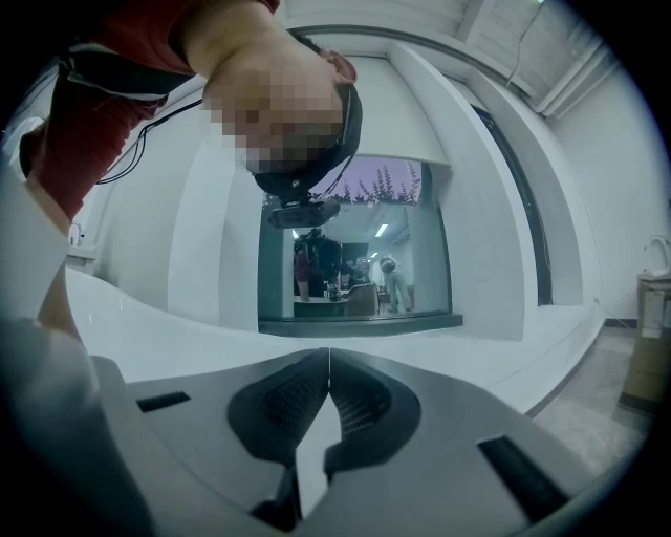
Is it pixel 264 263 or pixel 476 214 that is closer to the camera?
pixel 476 214

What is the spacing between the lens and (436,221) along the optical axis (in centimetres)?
70.7

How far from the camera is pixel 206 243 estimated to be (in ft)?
1.094

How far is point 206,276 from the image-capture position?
325 millimetres

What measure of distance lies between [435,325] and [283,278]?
0.753 m

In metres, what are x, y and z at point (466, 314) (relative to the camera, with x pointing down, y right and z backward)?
(0.185, 0.543, -0.529)

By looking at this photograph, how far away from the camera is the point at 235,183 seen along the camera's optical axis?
370mm

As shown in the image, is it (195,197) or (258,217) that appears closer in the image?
(195,197)

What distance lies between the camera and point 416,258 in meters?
0.921

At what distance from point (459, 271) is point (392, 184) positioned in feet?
2.032

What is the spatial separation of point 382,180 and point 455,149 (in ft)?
1.436

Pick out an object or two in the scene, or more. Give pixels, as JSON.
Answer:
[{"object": "window", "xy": [356, 252]}]

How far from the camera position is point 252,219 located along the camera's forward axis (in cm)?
48.8

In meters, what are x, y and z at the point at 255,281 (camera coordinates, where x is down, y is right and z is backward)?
(0.043, -0.277, -0.518)

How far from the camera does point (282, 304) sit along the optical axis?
2.577 ft

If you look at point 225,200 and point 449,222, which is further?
point 449,222

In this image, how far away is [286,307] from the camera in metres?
0.827

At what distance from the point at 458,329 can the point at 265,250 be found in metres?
0.964
